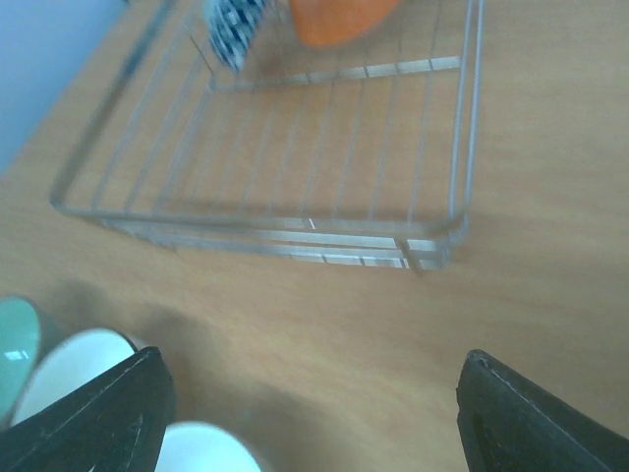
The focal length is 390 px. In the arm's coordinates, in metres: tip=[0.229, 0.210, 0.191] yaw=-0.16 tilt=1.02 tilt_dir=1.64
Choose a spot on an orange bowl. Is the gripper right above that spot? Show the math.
Orange bowl: pixel (326, 24)
Spot straight below the gripper: (413, 423)
Error right in the image ≈ -0.025 m
Error up in the image ≈ 0.304 m
Image right, in the arm's axes = (cos(yaw), sin(yaw)) = (cos(-0.16), sin(-0.16)) = (0.987, -0.159)
Image up, in the arm's axes = (-sin(yaw), cos(yaw)) = (0.159, 0.987)
Move = error right × image right + error up × image up = -0.025 × (0.987, -0.159) + 0.304 × (0.159, 0.987) = (0.024, 0.304) m
New position = tip + move = (0.229, 0.210) + (0.024, 0.304) = (0.253, 0.514) m
Length of the move = √(0.024² + 0.304²) = 0.305 m
Lined up (within 0.02 m)? 0.305 ≥ 0.02, so no
